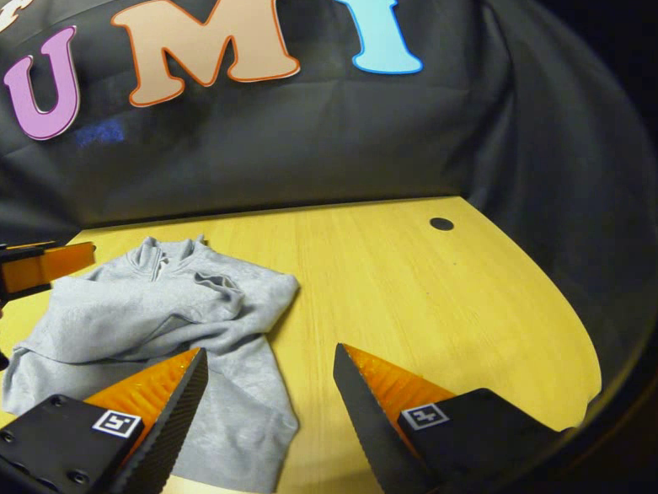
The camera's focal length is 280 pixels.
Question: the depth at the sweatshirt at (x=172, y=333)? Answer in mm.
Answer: 259 mm

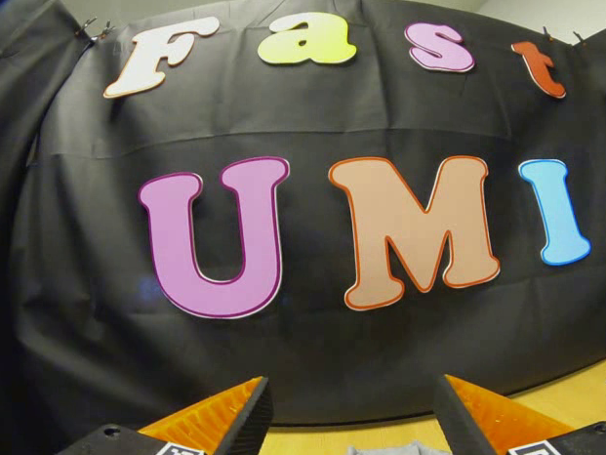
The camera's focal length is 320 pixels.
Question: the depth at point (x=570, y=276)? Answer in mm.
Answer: 527 mm

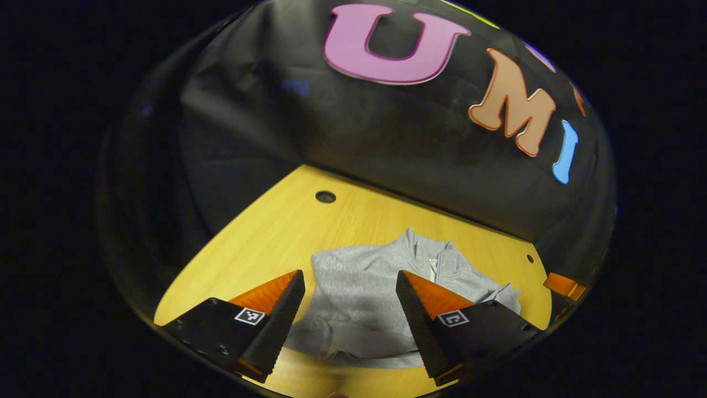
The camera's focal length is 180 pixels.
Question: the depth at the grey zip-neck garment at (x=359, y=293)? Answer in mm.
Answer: 221 mm

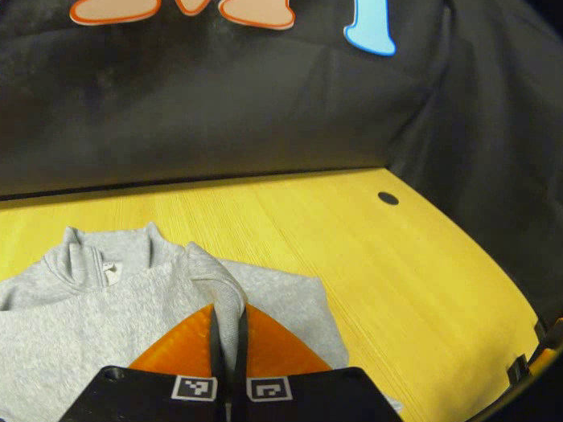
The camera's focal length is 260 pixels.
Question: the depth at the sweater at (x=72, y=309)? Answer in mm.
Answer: 187 mm

